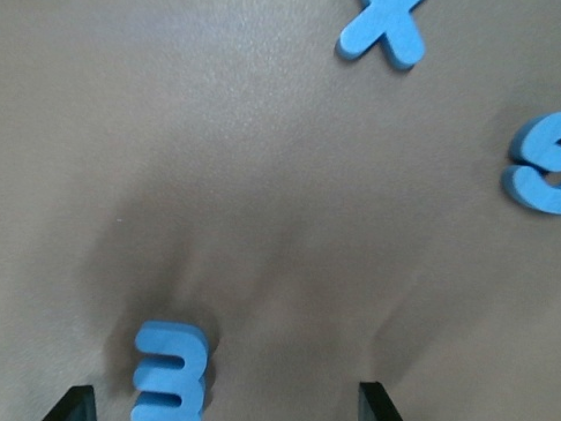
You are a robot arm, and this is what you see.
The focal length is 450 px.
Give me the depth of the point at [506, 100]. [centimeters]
Roughly 14.6cm.
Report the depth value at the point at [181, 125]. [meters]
Roughly 0.141m.
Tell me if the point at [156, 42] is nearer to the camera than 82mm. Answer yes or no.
No.
